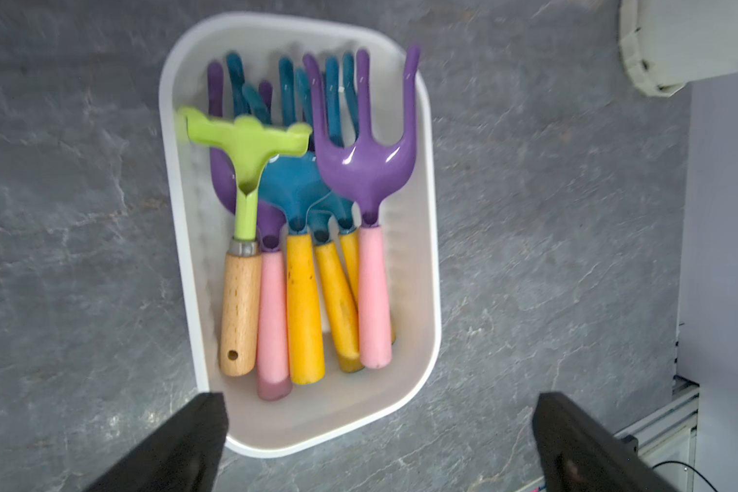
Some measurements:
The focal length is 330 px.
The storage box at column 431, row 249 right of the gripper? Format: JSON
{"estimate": true}
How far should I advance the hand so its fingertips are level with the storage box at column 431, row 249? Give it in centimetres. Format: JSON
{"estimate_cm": 14.3}
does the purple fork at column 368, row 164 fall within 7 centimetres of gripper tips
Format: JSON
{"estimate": false}
